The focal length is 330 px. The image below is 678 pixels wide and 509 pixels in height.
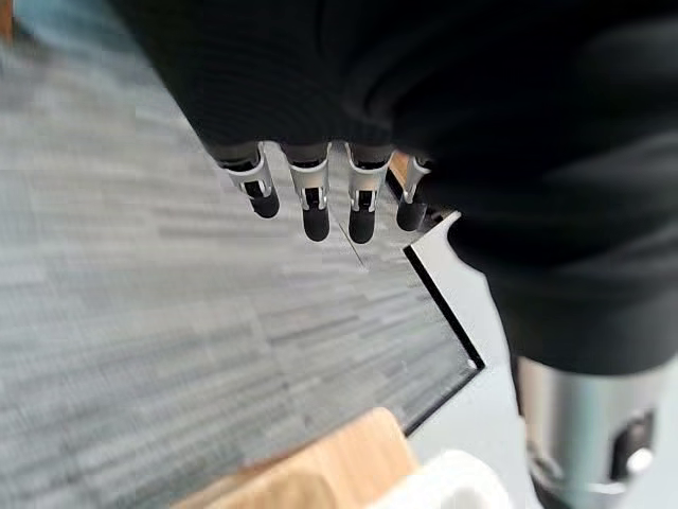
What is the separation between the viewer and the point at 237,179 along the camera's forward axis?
139mm

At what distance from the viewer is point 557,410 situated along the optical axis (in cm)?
6.3

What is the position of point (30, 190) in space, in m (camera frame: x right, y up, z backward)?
(-0.675, 0.178, -0.705)

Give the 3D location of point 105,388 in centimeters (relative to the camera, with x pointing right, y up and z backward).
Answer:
(-44.9, -21.4, -62.0)

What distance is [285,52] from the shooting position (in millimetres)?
57

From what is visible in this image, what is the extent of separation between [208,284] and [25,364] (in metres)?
0.363

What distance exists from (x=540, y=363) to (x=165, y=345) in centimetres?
78.9

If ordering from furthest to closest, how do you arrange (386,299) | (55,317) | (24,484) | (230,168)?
(386,299) > (55,317) > (24,484) > (230,168)

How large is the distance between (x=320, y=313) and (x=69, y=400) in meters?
0.618

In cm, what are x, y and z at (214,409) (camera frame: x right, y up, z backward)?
(-28.2, -29.1, -71.1)

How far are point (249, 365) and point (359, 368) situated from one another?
36.5 centimetres

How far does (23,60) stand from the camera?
2.741ft

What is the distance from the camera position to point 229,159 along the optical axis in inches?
4.63

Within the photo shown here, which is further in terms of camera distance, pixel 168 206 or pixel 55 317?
pixel 168 206

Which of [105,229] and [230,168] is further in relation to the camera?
[105,229]

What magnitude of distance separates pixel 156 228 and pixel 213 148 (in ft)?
2.842

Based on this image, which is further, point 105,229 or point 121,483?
point 105,229

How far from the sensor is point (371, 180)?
143 mm

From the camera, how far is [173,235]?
0.850 metres

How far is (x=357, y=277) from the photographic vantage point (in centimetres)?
125.3

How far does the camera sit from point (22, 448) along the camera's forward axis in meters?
0.515

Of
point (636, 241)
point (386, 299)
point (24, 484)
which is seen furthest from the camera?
point (386, 299)

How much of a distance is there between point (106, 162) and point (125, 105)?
234 millimetres
